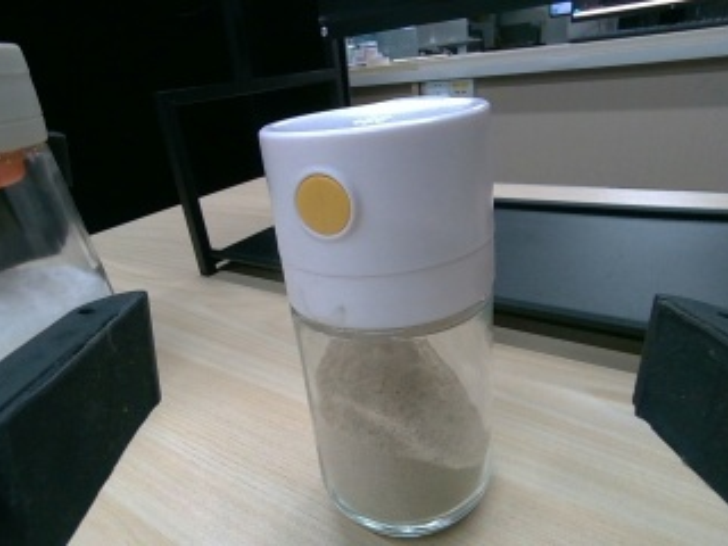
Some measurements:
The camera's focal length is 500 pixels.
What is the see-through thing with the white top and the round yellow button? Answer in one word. Jar
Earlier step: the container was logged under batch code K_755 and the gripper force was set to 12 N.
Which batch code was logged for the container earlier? The batch code logged earlier was K_755.
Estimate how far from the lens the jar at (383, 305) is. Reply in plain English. Depth: 4.5 inches.
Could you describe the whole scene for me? A glass jar with a white lid and a round yellow button stands on a light wooden table, partly filled with a beige powder. Another clear container holding something white is partly visible on the left, and two dark gripper fingers reach in from the sides. Behind them are a black frame, a dark panel and what looks like an office area.
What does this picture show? It shows a white-lidded glass container of beige powder on a wooden table between two black gripper fingers, with another container partly in view on the left.
